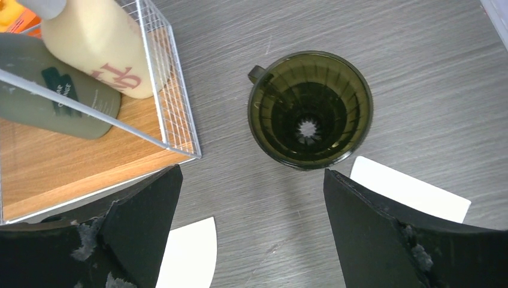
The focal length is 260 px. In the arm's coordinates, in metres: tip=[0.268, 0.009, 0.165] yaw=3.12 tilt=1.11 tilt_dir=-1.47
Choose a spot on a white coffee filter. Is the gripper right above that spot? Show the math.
White coffee filter: at (192, 248)
Spot straight below the gripper: (284, 188)
Error right in the picture ≈ -0.111 m
Error up in the picture ≈ -0.070 m
Picture right, in the arm's axes = (cos(yaw), sin(yaw)) = (cos(3.12), sin(3.12)) = (-1.000, 0.022)
Picture up, in the arm's axes = (-sin(yaw), cos(yaw)) = (-0.022, -1.000)
Move = error right × picture right + error up × picture up = -0.111 × (-1.000, 0.022) + (-0.070) × (-0.022, -1.000) = (0.113, 0.068) m
Target = tip + move = (0.268, 0.009) + (0.113, 0.068) = (0.381, 0.077) m
Distance to move = √(0.113² + 0.068²) = 0.132 m
Lined up (within 0.02 m)? 0.132 ≥ 0.02, so no
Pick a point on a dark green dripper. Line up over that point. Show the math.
Dark green dripper: at (308, 110)
Spot straight below the gripper: (284, 188)
Error right in the picture ≈ 0.030 m
Error up in the picture ≈ 0.082 m
Picture right, in the arm's axes = (cos(yaw), sin(yaw)) = (cos(3.12), sin(3.12)) = (-1.000, 0.022)
Picture up, in the arm's axes = (-sin(yaw), cos(yaw)) = (-0.022, -1.000)
Move = error right × picture right + error up × picture up = 0.030 × (-1.000, 0.022) + 0.082 × (-0.022, -1.000) = (-0.032, -0.081) m
Target = tip + move = (0.268, 0.009) + (-0.032, -0.081) = (0.236, -0.072) m
Distance to move = √((-0.032)² + (-0.081)²) = 0.087 m
Already lined up (within 0.02 m)? 0.087 ≥ 0.02, so no
